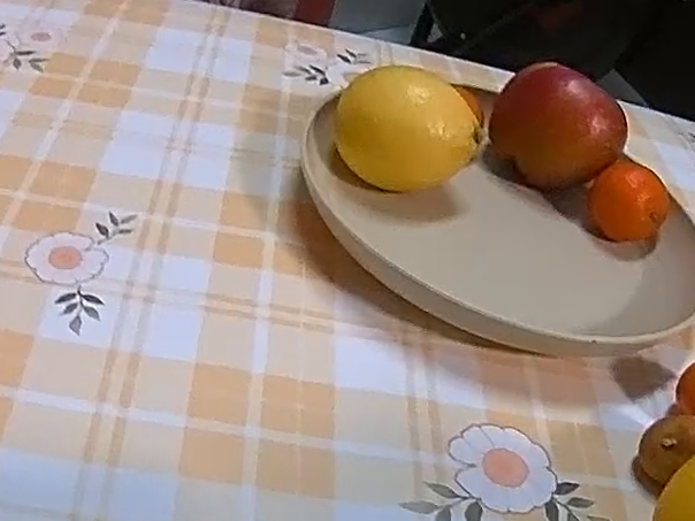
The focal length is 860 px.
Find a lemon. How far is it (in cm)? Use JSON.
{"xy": [406, 131], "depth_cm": 36.1}
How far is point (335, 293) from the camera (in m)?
0.336
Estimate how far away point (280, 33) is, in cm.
50.1
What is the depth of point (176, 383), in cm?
28.3
